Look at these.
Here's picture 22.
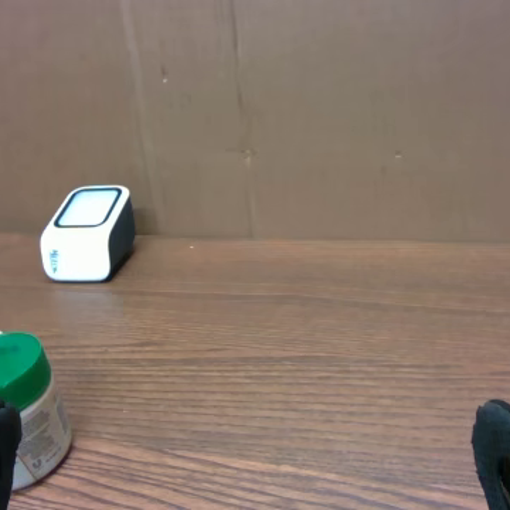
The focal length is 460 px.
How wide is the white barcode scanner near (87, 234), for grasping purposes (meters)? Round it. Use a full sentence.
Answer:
A grasp on the white barcode scanner near (87, 234) requires a jaw opening of about 0.12m.
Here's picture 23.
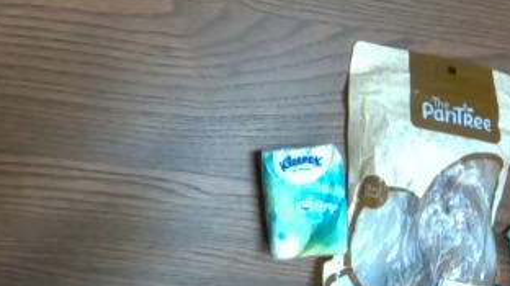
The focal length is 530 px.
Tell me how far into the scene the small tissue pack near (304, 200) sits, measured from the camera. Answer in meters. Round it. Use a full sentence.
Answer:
As far as I can tell, the small tissue pack near (304, 200) is 0.36m from the camera.
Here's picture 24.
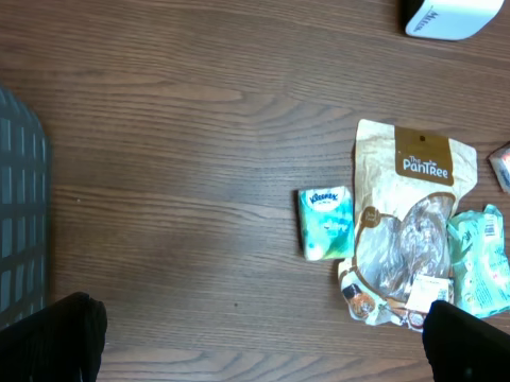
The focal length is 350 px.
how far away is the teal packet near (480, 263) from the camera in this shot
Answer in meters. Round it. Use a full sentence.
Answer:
From where the picture was taken, the teal packet near (480, 263) is about 0.39m away.
